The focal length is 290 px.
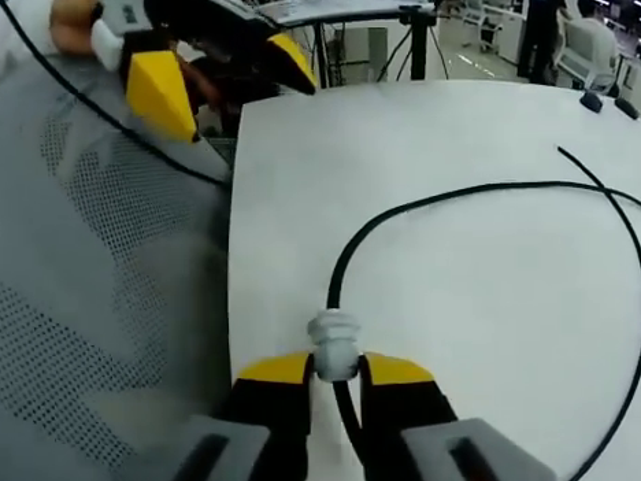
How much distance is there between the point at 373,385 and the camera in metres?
0.09

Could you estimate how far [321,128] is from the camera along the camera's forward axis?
36.4 cm

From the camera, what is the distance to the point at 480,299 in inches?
7.61

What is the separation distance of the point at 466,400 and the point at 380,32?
6.919 ft

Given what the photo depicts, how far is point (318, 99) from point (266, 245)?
295mm

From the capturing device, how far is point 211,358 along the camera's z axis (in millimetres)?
206

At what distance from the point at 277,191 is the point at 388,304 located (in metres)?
0.16

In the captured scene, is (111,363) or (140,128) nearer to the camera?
(111,363)

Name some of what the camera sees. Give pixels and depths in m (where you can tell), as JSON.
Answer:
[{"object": "gland", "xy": [333, 343], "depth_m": 0.118}, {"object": "cable", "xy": [492, 187]}]

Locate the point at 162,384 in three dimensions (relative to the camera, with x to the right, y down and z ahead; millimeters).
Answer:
(-112, 101, 162)

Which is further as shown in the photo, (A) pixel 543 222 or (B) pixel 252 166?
(B) pixel 252 166

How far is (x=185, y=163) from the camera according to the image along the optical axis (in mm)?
264

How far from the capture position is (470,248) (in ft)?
0.73

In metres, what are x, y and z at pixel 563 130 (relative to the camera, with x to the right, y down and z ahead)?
(0.415, -0.184, 0.336)

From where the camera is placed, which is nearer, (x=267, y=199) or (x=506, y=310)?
(x=506, y=310)

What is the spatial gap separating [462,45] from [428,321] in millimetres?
4658

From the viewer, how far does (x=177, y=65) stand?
0.353ft

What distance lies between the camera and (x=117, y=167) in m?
0.18
